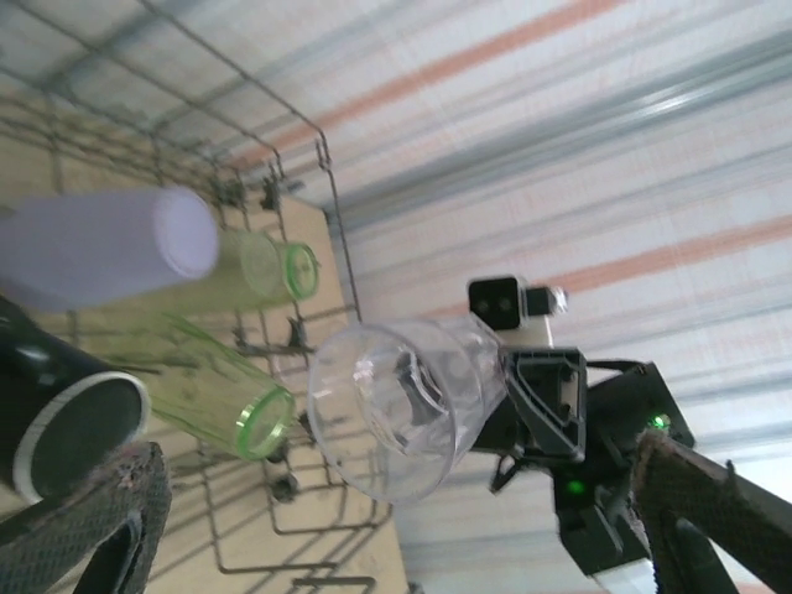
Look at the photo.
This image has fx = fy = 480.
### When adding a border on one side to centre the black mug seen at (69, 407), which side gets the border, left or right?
Left.

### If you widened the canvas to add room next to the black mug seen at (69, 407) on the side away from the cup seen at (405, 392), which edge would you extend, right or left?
Left.

